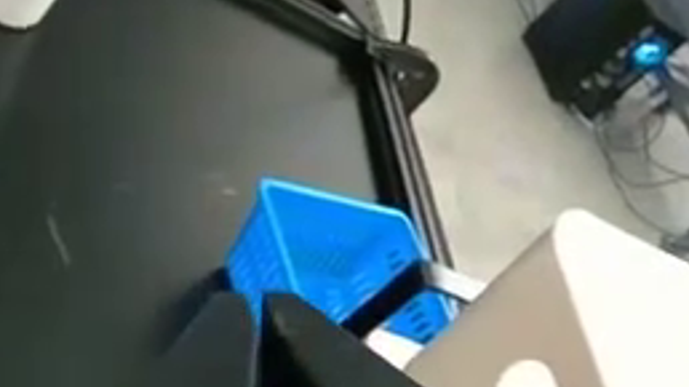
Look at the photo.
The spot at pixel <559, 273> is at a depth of 20.4 centimeters.
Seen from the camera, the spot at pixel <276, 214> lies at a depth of 47.4 centimeters.
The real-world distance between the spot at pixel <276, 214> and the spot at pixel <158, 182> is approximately 7.6 centimeters.
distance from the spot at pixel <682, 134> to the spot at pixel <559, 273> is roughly 384.0 centimeters
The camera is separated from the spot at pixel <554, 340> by 19.8 centimeters.
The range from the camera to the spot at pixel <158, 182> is 49.7 centimeters.
